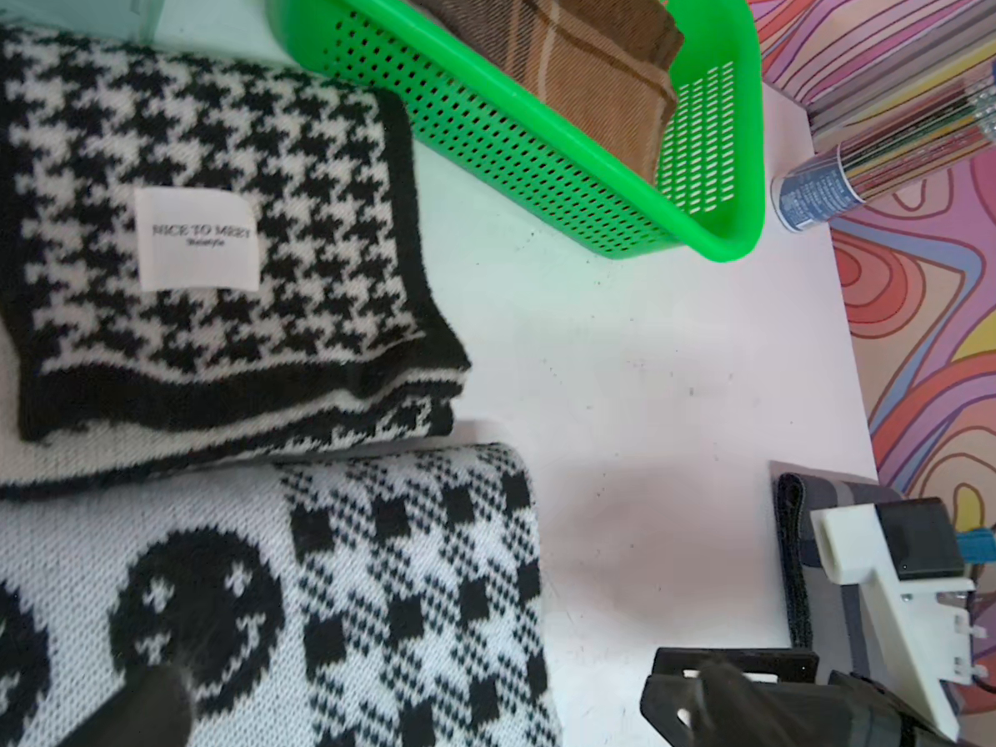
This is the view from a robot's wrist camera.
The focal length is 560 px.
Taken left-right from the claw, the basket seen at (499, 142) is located 4.0 cm right.
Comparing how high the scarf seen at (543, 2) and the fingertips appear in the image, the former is higher.
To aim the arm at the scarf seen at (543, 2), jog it 7.9 cm right and 13.5 cm up.
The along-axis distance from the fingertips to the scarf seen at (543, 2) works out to 41.0 cm.
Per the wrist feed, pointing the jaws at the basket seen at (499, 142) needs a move up.
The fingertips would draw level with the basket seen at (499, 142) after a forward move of 30.1 cm.
